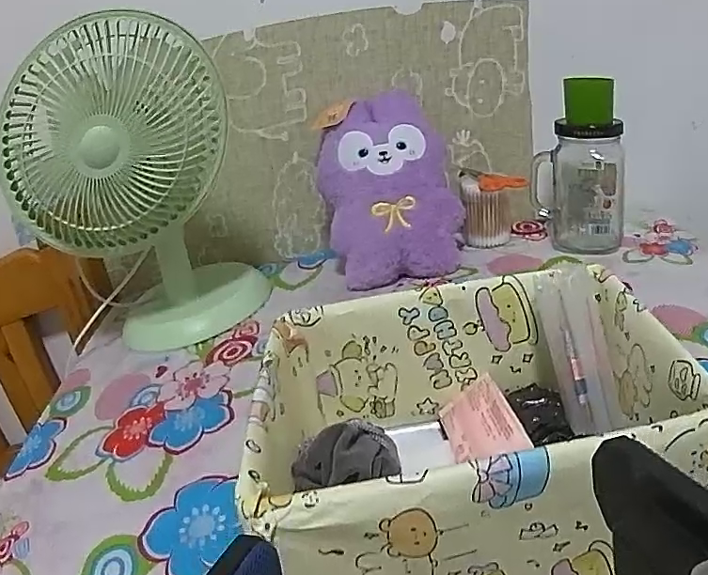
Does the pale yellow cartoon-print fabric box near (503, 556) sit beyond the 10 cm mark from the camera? Yes
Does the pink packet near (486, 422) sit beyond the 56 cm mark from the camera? No
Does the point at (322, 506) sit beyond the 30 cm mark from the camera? No
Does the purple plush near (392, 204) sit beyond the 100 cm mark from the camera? No
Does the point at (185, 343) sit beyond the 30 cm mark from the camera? Yes
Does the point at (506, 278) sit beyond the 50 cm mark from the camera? No
